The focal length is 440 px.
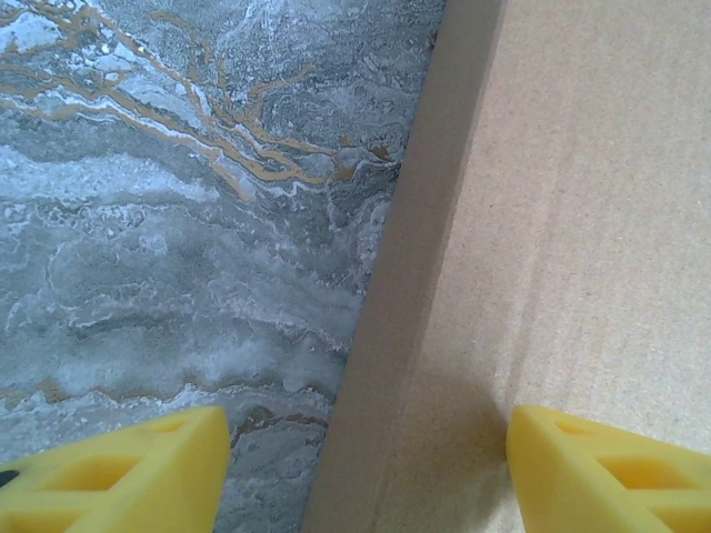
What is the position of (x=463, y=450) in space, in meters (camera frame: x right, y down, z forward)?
(0.021, 0.037, 0.087)

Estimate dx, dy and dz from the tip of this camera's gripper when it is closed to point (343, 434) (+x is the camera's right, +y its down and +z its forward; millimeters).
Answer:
(-6, 8, 19)

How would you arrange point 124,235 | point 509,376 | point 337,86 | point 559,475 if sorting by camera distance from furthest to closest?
point 337,86
point 124,235
point 509,376
point 559,475

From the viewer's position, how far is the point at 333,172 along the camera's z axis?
5.41 inches

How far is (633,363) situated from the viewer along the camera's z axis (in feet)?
0.339

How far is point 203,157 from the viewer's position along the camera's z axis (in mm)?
121

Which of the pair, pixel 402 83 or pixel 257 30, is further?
pixel 402 83

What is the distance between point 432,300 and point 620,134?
67mm

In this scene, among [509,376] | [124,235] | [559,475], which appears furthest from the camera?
[124,235]

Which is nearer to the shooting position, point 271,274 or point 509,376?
point 509,376

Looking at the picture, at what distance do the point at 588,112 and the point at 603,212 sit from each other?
0.024 metres

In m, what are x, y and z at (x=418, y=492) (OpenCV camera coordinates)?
(0.011, 0.043, 0.083)

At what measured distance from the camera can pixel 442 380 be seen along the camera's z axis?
8.6cm

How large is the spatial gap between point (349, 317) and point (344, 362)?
1.4 centimetres

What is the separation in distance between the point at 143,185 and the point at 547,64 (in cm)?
10.5

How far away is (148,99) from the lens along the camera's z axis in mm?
116

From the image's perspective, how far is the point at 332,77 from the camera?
0.453ft

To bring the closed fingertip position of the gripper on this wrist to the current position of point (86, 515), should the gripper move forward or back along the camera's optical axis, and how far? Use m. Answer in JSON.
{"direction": "back", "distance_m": 0.039}

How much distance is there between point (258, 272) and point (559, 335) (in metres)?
0.081

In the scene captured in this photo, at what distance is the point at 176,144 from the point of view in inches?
4.67

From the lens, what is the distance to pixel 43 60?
106 millimetres

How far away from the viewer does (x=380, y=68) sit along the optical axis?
0.145m

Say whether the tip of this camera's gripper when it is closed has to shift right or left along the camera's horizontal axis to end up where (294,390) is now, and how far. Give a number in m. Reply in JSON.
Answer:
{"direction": "left", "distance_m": 0.021}

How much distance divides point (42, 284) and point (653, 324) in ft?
0.493

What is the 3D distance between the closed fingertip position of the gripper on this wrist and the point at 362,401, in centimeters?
1.2

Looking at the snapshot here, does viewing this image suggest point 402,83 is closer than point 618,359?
No

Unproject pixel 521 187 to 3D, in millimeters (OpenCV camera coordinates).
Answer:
(36, -18, 96)
